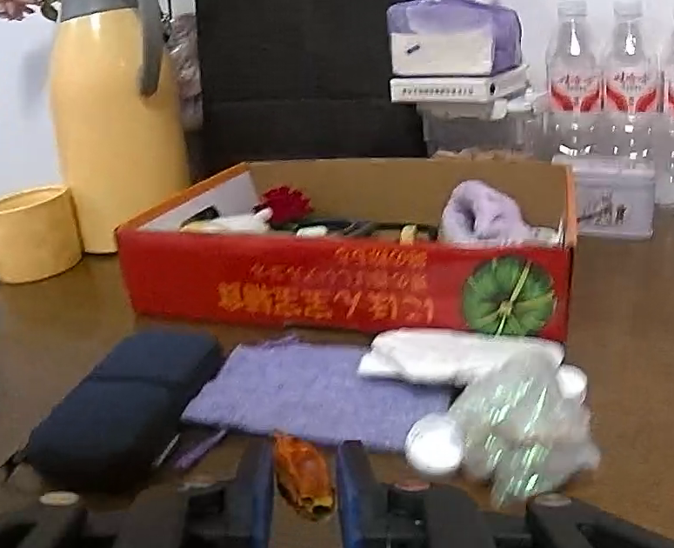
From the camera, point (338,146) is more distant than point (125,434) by 371 mm.
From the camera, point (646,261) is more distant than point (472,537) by 425 mm.
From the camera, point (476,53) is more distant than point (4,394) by 154 mm.
